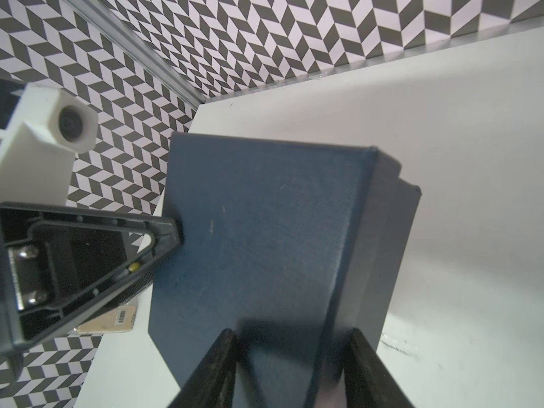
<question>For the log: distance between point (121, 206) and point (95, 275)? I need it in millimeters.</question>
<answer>approximately 463 mm</answer>
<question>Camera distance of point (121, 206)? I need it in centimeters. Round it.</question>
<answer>approximately 53 cm</answer>
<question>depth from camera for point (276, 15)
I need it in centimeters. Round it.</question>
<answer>approximately 32 cm</answer>
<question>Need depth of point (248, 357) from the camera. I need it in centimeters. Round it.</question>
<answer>approximately 9 cm</answer>
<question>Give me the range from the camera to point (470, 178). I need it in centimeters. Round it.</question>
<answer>approximately 20 cm</answer>
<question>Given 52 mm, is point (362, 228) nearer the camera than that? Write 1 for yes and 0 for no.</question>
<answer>0</answer>
